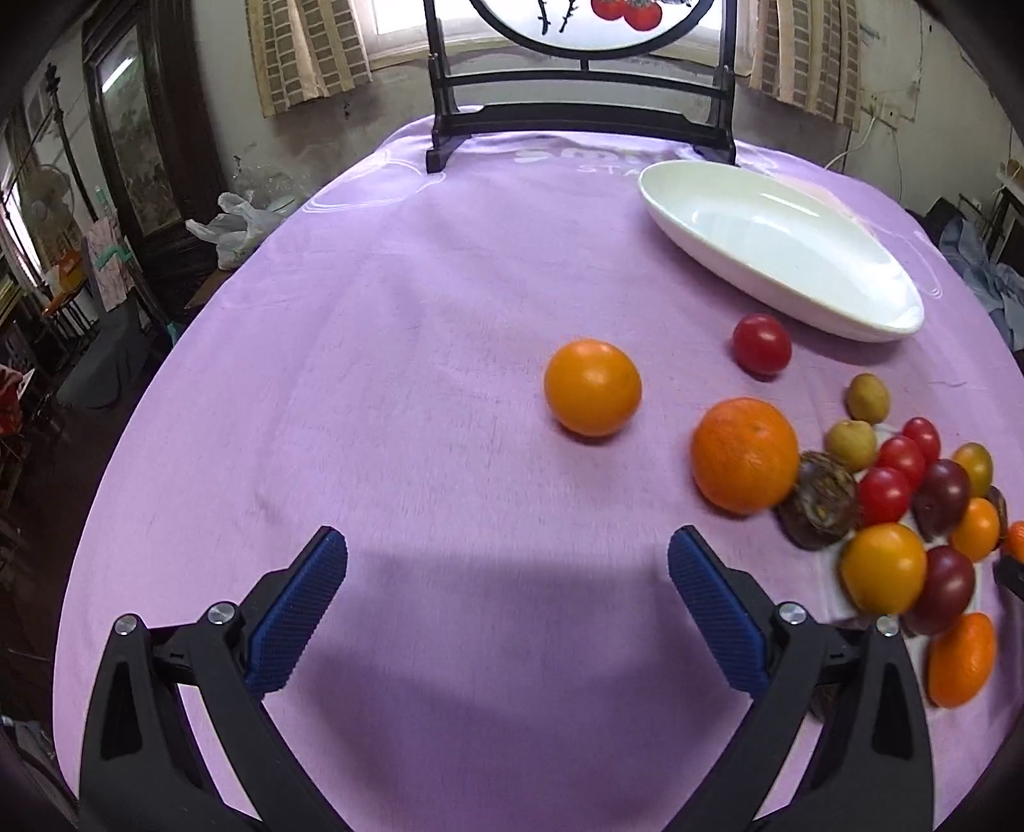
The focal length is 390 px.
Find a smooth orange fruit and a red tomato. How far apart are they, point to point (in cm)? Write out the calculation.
Smooth orange fruit: pixel (591, 387), depth ≈ 13.8 cm
Red tomato: pixel (761, 344), depth ≈ 15.6 cm
Difference in the image plane ≈ 9.4 cm
Depth difference = 15.6 − 13.8 = 1.8 cm
Straight-line distance = √(difference in the image plane² + depth difference²) = √(9.4² + 1.8²) = 9.6 cm
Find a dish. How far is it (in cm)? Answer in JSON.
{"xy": [780, 250], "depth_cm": 23.4}
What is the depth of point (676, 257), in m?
0.23
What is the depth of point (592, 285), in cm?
21.4
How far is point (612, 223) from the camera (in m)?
0.26
